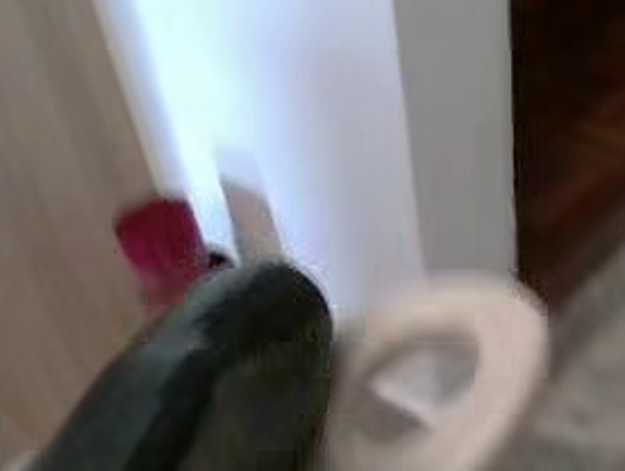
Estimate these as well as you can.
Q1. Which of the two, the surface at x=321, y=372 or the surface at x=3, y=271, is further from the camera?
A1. The surface at x=3, y=271, it's more distant.

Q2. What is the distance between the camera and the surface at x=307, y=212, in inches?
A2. Roughly 38.2 inches from the viewpoint.

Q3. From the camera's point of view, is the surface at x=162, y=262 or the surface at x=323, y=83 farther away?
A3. The surface at x=162, y=262.

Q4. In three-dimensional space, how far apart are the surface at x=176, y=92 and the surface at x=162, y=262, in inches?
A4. Somewhere around 7.4 inches.

